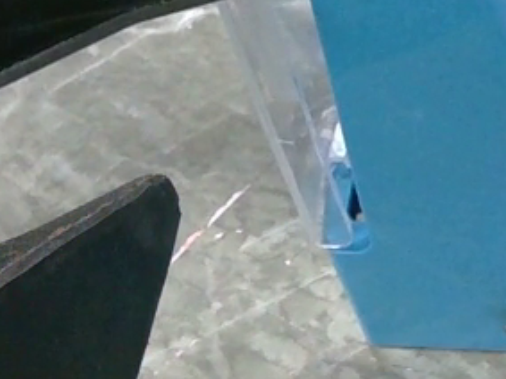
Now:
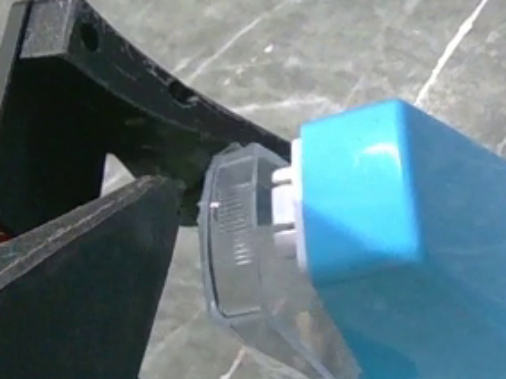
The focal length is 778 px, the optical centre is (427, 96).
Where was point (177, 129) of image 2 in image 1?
moved
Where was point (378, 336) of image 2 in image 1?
moved
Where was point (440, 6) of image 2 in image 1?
out of view
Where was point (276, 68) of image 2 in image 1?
out of view
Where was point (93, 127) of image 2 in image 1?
moved
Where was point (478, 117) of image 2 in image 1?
hidden
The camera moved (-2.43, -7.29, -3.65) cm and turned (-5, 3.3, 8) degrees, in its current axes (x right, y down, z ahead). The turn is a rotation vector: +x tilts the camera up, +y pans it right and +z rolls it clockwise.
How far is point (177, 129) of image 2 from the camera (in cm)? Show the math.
Same point in image 1: it moved, so can't triangulate
Depth by eye ≈ 21.5 cm
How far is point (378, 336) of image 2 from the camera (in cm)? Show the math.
Same point in image 1: it moved, so can't triangulate
Depth by eye ≈ 17.4 cm
